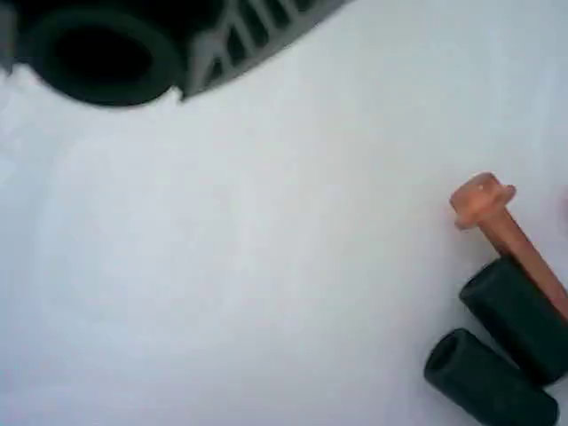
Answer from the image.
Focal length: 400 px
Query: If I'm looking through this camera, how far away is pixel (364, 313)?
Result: 17.6 cm.
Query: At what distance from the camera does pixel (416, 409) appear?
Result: 17.8 cm.
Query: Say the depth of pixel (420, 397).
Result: 17.7 cm.
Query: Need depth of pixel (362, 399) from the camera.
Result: 17.8 cm.
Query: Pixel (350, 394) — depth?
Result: 17.8 cm.
